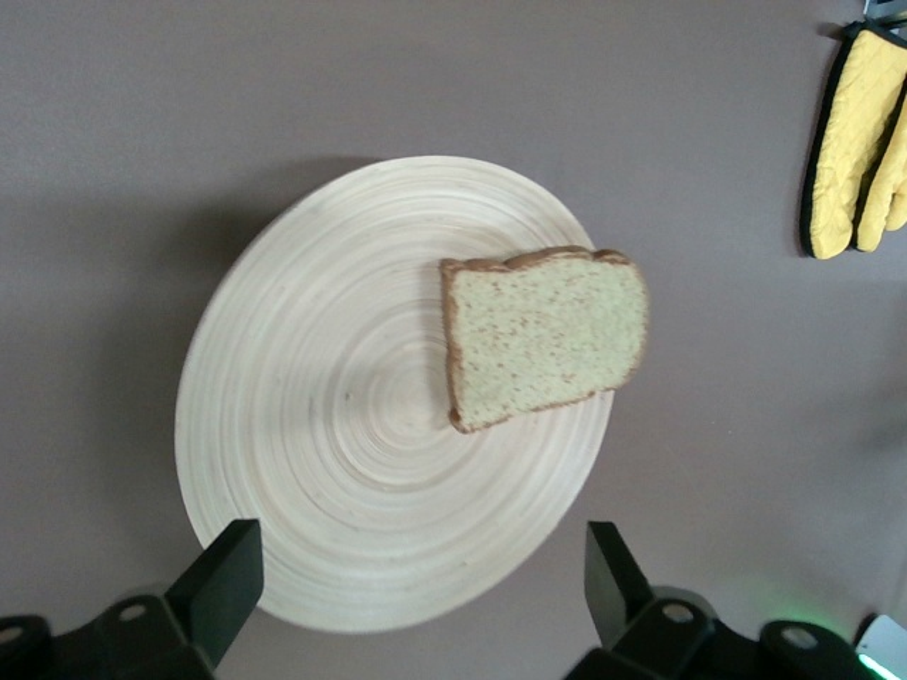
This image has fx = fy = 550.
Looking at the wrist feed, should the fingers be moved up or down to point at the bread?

up

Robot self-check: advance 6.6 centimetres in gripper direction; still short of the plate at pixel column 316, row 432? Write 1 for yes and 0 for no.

1

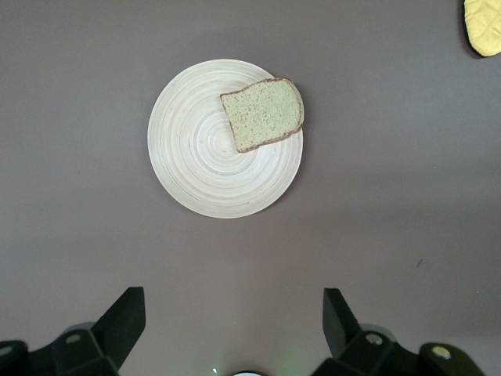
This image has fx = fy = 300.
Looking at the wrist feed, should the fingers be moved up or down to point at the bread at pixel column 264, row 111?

up

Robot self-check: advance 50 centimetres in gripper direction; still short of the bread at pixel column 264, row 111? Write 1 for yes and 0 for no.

0

